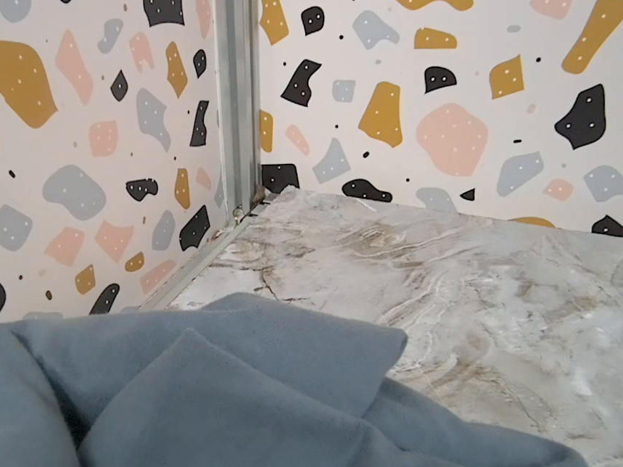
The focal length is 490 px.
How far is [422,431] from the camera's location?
0.528 feet

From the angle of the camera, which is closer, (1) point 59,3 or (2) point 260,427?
(2) point 260,427

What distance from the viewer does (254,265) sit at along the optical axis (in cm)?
40.6

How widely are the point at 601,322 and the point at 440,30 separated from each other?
244mm

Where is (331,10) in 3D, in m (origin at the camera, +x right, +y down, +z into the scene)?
(0.010, -0.181, 0.479)

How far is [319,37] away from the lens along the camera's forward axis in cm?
49.1

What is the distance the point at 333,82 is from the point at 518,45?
0.478ft

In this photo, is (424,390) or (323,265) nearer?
(424,390)

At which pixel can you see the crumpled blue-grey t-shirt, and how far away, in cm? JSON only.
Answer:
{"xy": [261, 453], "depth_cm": 14.1}

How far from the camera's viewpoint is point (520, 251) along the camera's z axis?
1.431ft

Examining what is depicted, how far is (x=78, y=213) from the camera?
0.35 m

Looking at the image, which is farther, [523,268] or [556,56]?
[556,56]

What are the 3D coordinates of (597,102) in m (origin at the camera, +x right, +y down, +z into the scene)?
(0.206, -0.087, 0.449)

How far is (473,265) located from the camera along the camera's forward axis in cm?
41.7

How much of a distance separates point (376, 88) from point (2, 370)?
0.42 m

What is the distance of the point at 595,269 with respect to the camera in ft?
1.36

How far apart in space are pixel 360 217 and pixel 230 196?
0.15 meters

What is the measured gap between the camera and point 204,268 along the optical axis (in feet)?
1.32
